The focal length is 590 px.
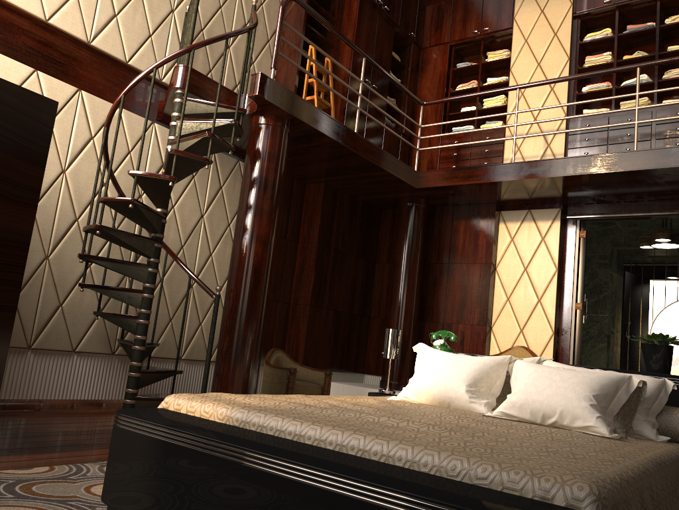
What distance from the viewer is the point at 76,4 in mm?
4007

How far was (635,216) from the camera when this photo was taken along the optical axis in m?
5.26

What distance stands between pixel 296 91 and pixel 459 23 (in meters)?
2.41

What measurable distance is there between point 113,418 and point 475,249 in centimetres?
367

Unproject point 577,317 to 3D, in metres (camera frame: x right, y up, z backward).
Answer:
(2.20, -0.57, -5.42)

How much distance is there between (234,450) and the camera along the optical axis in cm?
149

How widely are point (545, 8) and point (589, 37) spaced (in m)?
0.55

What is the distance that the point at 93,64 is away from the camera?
13.8 feet

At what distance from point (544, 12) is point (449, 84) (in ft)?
3.92

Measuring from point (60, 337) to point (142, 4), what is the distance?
8.26 ft

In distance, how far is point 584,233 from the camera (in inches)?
217

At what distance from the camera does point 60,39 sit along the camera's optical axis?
402cm

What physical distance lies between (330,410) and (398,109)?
3987 millimetres

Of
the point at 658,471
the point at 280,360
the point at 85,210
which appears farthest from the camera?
the point at 280,360

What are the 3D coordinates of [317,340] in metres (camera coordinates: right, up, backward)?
(-0.21, -0.83, -5.71)

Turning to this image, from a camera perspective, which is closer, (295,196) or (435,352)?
(435,352)

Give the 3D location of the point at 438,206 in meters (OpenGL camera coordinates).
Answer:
(1.05, 0.51, -6.20)

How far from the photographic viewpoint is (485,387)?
2.67 metres

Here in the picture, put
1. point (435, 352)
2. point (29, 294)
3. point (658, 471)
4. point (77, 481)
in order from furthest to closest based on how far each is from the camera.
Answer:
point (29, 294) > point (435, 352) > point (77, 481) > point (658, 471)

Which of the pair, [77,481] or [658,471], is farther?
[77,481]

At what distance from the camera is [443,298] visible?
5965 mm

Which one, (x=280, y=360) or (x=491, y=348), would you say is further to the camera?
(x=491, y=348)

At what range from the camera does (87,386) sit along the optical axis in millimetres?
4083
